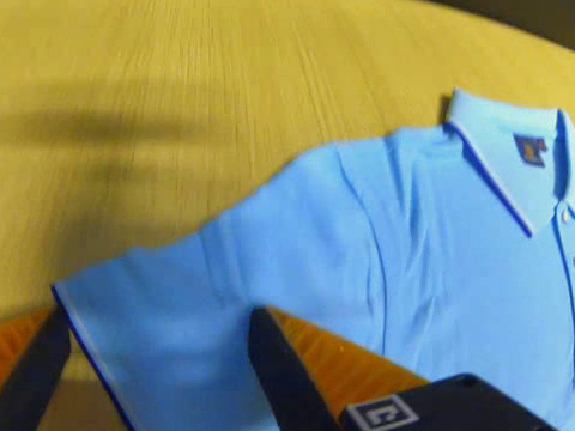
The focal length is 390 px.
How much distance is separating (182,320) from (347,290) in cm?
7.4

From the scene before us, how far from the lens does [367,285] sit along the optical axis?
0.175 metres

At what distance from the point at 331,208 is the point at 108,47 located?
7.08 inches

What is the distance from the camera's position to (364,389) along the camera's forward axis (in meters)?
0.101

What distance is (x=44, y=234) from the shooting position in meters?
0.143

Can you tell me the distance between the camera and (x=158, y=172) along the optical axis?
17.3cm

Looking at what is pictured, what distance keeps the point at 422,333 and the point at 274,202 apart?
10.2 cm

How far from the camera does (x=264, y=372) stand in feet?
0.436

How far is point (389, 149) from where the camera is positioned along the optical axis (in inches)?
8.53

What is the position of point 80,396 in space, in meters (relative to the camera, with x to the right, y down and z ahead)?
(-0.073, 0.086, 0.121)

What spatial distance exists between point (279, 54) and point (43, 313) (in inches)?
8.77

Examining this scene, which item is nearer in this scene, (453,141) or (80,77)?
(80,77)

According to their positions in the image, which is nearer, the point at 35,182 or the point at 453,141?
the point at 35,182

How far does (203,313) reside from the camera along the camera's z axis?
15.0 centimetres

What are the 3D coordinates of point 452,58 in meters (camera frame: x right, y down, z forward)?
(0.161, -0.147, 0.299)

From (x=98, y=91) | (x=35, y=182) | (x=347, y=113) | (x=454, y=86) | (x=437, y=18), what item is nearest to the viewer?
(x=35, y=182)

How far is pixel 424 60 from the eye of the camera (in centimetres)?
28.3

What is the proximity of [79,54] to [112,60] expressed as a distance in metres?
0.024

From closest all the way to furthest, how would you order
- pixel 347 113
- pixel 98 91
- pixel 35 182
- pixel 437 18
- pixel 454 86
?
pixel 35 182 → pixel 98 91 → pixel 347 113 → pixel 454 86 → pixel 437 18

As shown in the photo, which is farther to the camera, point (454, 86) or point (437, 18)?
point (437, 18)

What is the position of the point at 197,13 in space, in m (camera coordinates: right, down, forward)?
(-0.058, -0.169, 0.241)

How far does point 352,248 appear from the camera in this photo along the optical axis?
0.181 meters

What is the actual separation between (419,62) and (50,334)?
31.5 centimetres
